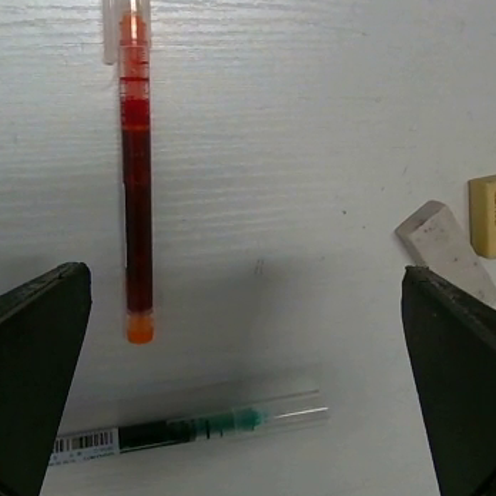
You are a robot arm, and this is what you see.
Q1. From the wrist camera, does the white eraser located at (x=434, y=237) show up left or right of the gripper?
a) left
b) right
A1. b)

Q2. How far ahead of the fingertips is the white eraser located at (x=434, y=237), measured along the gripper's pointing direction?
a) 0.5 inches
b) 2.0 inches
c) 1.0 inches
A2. b)

